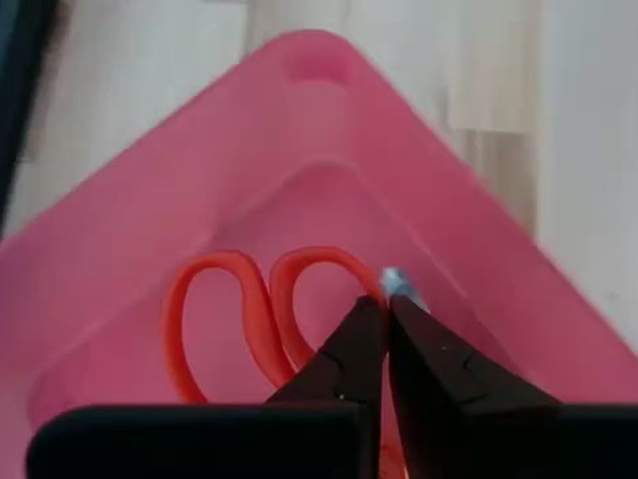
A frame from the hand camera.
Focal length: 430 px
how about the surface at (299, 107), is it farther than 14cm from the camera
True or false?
true
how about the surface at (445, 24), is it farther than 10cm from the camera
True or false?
true
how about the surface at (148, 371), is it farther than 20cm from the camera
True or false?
false
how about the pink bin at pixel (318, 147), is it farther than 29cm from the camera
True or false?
false
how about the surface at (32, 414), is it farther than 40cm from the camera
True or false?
false
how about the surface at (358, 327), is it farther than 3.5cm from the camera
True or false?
true
